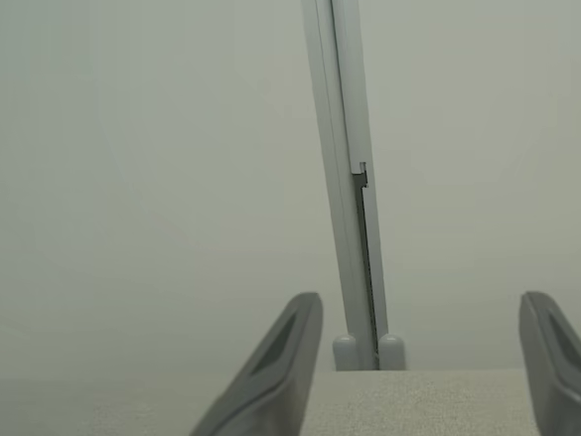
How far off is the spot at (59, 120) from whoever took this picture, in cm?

The spot at (59, 120) sits about 78.9 cm away.

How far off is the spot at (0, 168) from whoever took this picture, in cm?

The spot at (0, 168) sits about 84.0 cm away.

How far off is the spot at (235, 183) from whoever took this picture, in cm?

The spot at (235, 183) sits about 73.1 cm away.

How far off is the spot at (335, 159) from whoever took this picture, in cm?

The spot at (335, 159) sits about 67.8 cm away.

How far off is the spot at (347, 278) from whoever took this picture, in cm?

The spot at (347, 278) sits about 71.9 cm away.

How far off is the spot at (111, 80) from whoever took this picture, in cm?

The spot at (111, 80) sits about 74.8 cm away.

